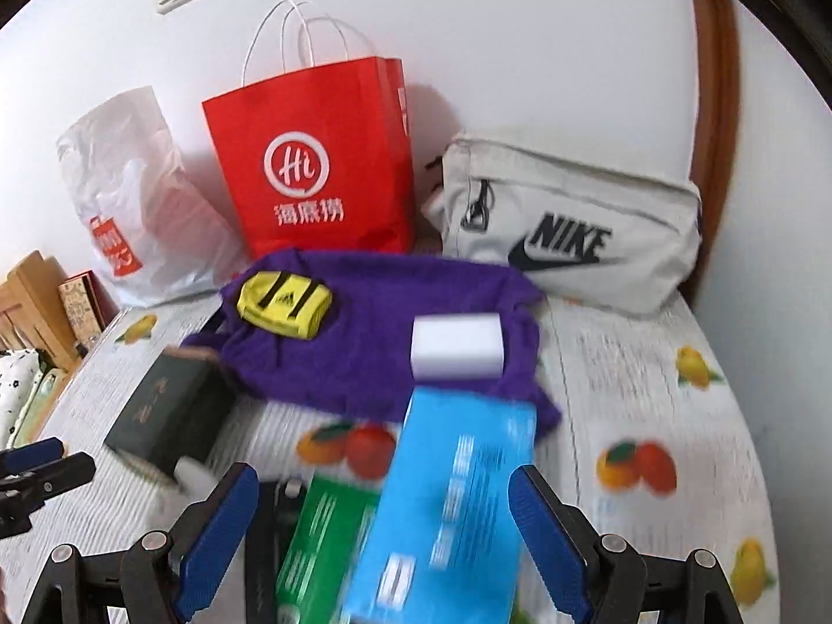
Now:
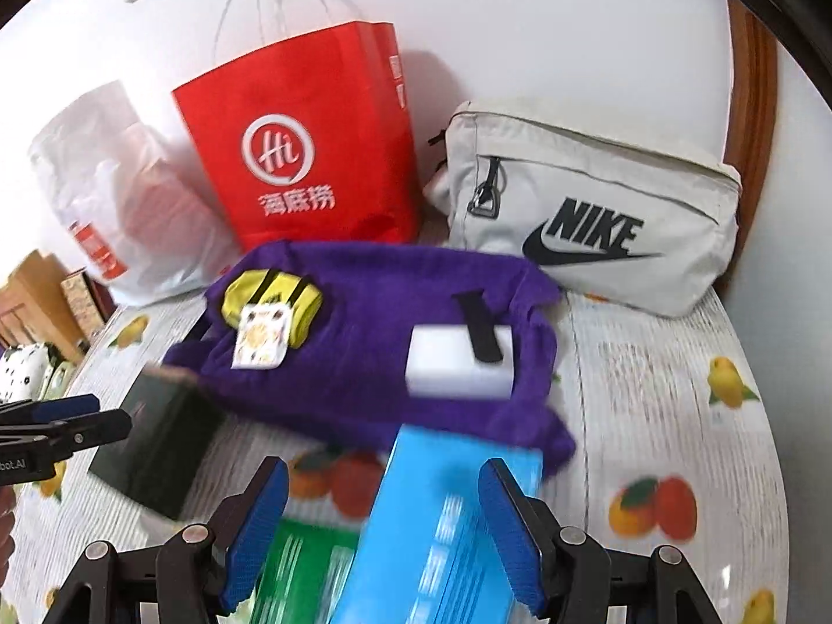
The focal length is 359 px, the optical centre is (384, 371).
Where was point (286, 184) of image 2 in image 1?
[301, 196]
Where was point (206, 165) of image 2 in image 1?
[226, 175]
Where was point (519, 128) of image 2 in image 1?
[506, 154]
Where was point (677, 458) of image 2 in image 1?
[652, 426]
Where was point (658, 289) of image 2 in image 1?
[627, 290]
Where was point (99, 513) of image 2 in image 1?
[107, 491]
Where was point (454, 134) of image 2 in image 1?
[450, 159]
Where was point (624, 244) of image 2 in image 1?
[596, 252]
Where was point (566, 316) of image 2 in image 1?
[547, 315]
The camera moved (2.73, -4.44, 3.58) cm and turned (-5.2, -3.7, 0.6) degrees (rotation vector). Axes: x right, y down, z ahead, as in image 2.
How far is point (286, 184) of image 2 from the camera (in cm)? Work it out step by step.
Same point in image 1: (301, 196)
Lens distortion: too large to triangulate
Depth by eye ~ 34.4 cm
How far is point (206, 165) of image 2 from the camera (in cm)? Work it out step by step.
Same point in image 1: (226, 175)
Lens distortion: too large to triangulate
Depth by eye ~ 33.8 cm
